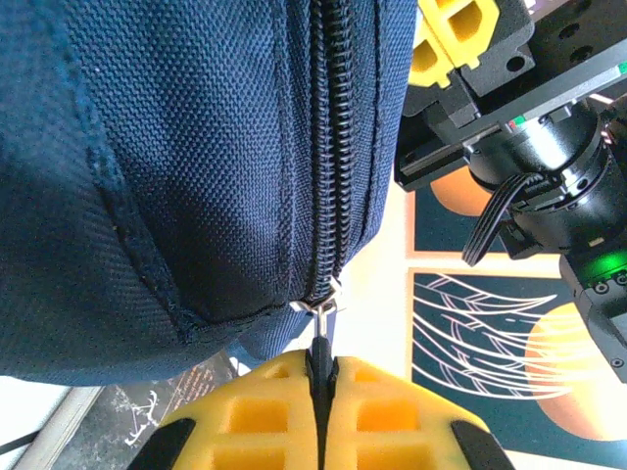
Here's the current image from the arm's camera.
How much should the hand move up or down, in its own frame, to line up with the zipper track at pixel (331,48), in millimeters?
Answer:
up: 72
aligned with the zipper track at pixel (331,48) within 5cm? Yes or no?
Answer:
No
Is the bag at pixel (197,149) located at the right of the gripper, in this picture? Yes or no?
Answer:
No
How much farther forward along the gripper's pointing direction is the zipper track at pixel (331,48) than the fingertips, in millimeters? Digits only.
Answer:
7
